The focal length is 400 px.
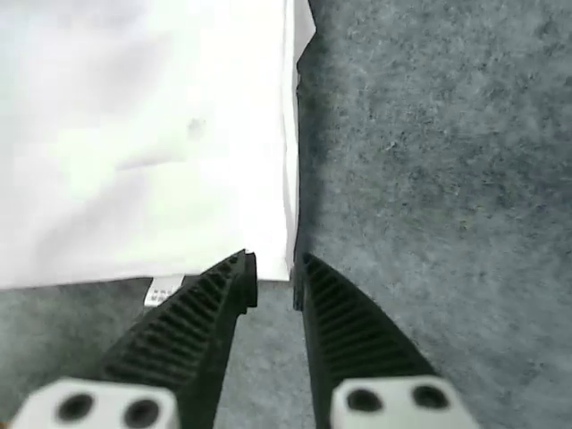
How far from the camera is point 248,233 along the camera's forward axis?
19.0 cm

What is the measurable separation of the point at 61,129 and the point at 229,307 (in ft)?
0.451

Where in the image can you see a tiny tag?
(164, 291)

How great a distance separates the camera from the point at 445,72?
0.168m

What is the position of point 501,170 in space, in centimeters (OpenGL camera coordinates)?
(9.3, 1.7, -17.2)

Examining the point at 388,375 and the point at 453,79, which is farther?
the point at 453,79

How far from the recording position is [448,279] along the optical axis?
185mm

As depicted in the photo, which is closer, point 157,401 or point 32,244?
point 157,401

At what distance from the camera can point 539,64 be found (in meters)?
0.163

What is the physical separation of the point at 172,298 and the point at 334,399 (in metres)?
0.050

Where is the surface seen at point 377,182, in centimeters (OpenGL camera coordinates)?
(4.3, 1.2, -17.9)

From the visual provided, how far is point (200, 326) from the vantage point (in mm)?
97

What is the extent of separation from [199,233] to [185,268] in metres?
0.019

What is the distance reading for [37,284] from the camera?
21.1 cm

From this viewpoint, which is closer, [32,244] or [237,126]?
[237,126]

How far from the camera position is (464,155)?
0.173 metres

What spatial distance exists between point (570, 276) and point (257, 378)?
15.3 centimetres

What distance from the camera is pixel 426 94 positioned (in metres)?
0.170
